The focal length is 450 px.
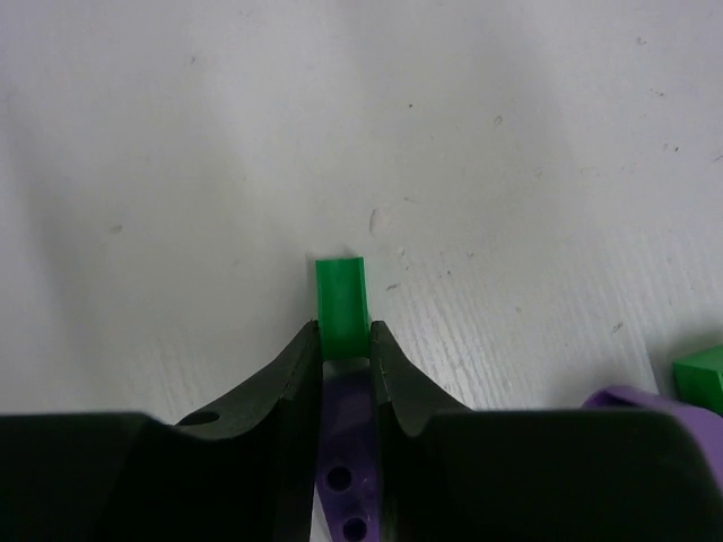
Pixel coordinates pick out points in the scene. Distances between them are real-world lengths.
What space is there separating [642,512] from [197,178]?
150 mm

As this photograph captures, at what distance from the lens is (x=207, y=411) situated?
77 millimetres

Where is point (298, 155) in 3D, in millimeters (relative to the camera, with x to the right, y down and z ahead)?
(-22, -41, 154)

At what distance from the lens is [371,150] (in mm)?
157

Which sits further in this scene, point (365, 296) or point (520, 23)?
point (520, 23)

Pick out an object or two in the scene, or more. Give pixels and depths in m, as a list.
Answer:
- small green lego (341, 296): 0.142 m

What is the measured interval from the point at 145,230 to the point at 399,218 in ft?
0.282

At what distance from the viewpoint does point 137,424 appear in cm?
3.4

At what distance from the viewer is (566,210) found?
0.165 meters

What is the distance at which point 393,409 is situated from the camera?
3.05 inches

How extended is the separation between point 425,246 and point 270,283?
55mm

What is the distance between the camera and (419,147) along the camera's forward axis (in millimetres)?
159

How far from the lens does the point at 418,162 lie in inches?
6.27

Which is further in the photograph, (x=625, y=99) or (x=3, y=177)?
(x=625, y=99)

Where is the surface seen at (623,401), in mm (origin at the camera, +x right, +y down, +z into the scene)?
(92, 45, 157)

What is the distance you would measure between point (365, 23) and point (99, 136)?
0.326 feet

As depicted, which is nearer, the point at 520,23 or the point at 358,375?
the point at 358,375

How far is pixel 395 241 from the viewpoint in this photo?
0.157 metres
